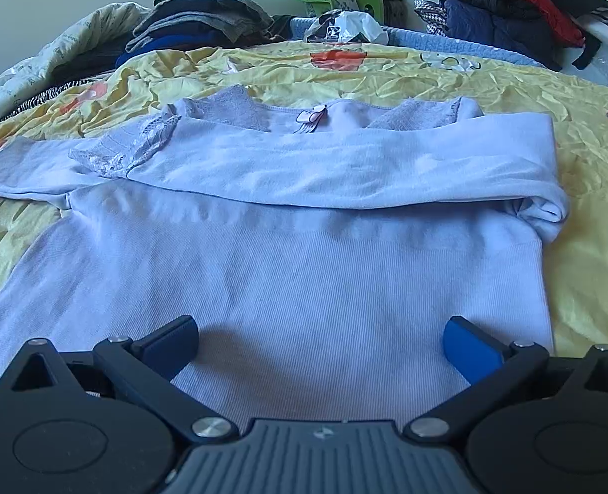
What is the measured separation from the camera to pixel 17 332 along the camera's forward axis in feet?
0.488

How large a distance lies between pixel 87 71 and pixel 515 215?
96.6 centimetres

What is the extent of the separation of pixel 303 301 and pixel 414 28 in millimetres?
2549

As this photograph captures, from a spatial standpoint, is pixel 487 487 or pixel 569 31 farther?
pixel 569 31

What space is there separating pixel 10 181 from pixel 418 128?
0.391 metres

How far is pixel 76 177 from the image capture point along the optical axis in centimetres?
25.2

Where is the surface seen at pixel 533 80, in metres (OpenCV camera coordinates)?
(0.357, -0.259, 0.456)

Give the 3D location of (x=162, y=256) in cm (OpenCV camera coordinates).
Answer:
(-7.5, 0.5, 18.7)

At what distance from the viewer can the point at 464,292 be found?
0.155m

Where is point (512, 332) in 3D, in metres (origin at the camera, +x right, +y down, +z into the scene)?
(0.086, 0.036, 0.134)

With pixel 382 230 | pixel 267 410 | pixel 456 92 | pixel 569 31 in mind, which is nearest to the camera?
pixel 267 410

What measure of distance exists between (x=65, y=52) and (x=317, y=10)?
1484 millimetres

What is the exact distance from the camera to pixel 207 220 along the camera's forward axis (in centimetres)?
20.7

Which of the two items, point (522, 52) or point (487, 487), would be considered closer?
point (487, 487)

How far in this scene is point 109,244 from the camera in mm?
196

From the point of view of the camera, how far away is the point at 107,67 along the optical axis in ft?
2.394

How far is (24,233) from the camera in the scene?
21.9 centimetres

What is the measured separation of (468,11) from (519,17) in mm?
213

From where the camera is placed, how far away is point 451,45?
24.90 inches

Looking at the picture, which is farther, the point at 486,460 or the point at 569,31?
the point at 569,31

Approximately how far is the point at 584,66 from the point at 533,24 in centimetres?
31.2

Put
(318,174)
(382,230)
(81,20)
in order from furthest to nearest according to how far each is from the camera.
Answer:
(81,20)
(318,174)
(382,230)

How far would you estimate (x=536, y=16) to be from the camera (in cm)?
102.0
